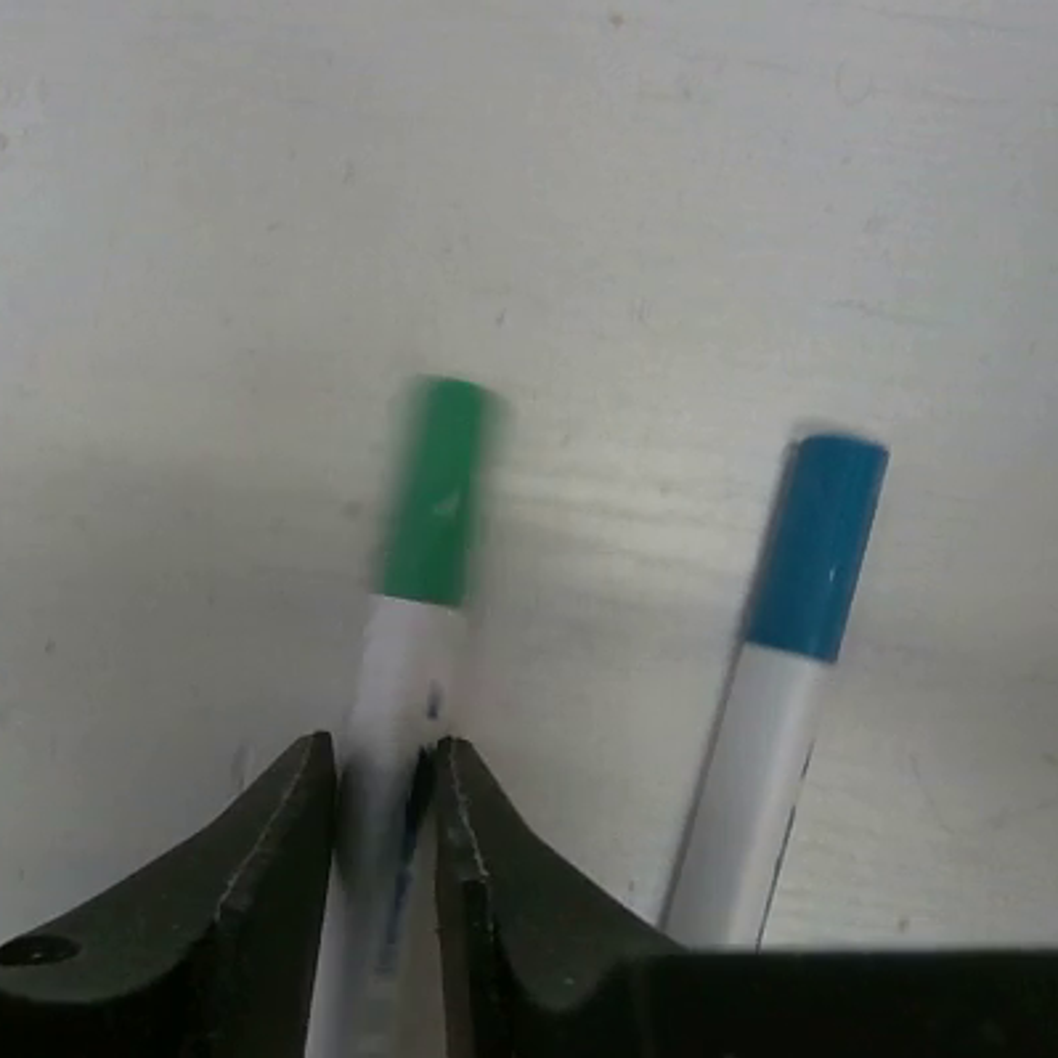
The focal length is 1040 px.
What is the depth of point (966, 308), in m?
0.142
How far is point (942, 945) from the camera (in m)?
0.147
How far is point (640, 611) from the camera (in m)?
0.146
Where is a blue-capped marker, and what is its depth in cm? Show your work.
Location: (831, 483)
Opposite edges: (731, 679), (821, 704)
Apparent size = √((821 - 731)² + (704 - 679)²) = 93 px
Actual size ≈ 1.2 cm
Depth = focal length × actual size / apparent size = 1040 × 1.2 / 93 = 13.4 cm
